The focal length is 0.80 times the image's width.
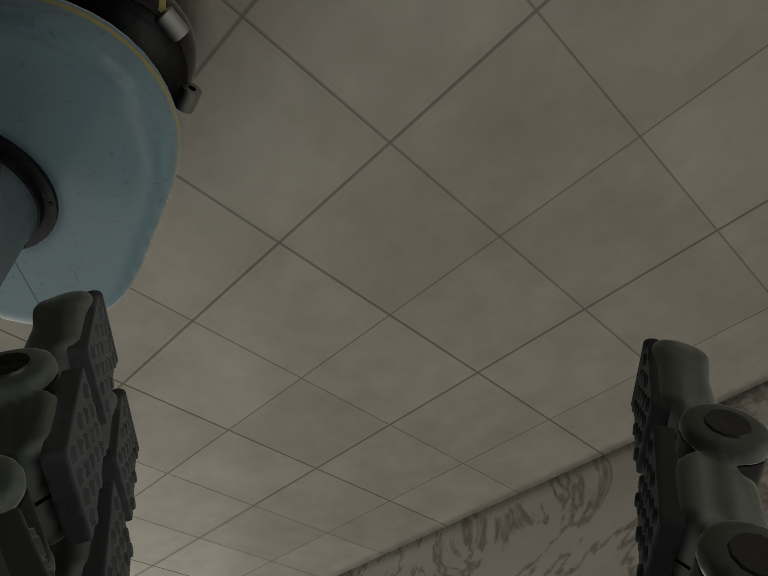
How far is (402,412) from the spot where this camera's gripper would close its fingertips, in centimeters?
148.8

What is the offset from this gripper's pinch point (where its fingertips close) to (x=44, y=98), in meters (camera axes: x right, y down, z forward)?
(-0.378, -0.232, 0.549)

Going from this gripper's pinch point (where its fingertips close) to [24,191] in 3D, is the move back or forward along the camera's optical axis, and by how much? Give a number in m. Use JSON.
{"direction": "forward", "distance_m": 0.601}

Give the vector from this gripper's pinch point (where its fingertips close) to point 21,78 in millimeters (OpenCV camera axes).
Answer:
(-394, -248, 532)

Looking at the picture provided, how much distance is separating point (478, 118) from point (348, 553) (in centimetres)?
172.2

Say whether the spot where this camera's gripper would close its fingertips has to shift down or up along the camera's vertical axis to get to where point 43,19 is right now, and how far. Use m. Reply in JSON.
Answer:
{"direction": "up", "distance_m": 0.302}

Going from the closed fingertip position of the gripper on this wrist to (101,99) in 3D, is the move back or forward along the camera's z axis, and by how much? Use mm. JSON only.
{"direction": "forward", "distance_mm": 552}

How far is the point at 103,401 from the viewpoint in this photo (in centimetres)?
12.1

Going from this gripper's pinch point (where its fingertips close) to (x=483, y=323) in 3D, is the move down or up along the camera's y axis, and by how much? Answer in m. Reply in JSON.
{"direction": "down", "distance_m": 0.059}

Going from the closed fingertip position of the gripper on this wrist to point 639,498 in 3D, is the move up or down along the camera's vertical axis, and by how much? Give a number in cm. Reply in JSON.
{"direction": "down", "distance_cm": 1.9}

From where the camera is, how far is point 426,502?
1951 millimetres

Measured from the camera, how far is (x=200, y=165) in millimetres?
1063

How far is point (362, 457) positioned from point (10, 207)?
1236 mm

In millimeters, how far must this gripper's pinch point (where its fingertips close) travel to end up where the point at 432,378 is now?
1379

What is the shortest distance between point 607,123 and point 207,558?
1.96 m

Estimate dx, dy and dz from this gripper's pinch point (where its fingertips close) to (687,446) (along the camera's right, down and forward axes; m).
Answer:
(0.056, 0.009, -0.033)

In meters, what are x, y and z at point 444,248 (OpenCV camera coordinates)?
(0.118, -0.077, 1.213)

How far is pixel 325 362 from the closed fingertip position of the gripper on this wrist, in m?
1.32

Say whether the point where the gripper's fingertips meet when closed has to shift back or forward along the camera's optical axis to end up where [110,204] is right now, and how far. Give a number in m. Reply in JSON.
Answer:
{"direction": "forward", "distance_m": 0.653}

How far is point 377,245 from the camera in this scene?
47.32 inches
